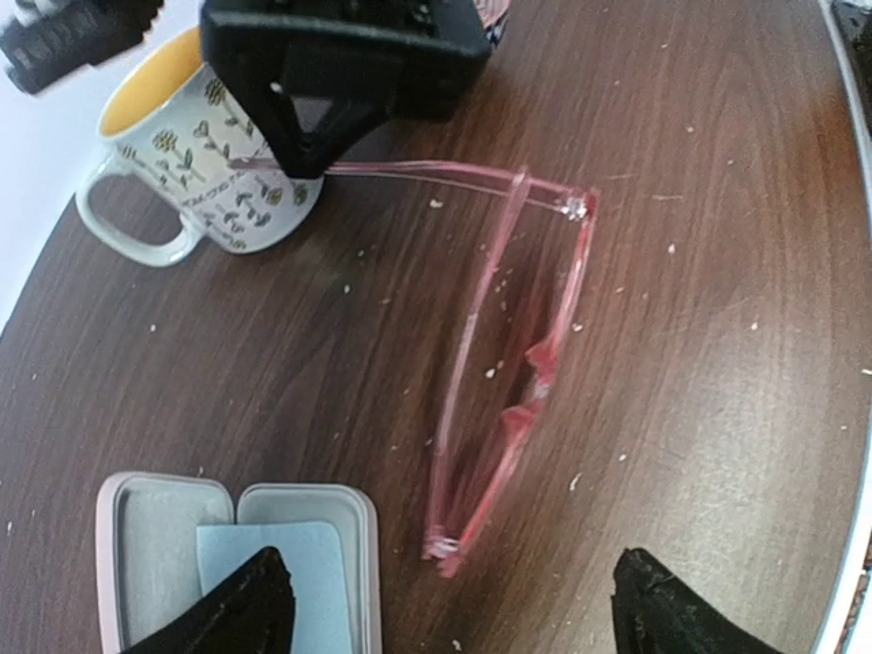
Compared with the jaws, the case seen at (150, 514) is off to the left.
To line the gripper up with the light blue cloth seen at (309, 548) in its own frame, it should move 6.5 centimetres to the left and 7.8 centimetres down.
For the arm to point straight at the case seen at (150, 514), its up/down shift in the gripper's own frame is 4.1 centimetres down.
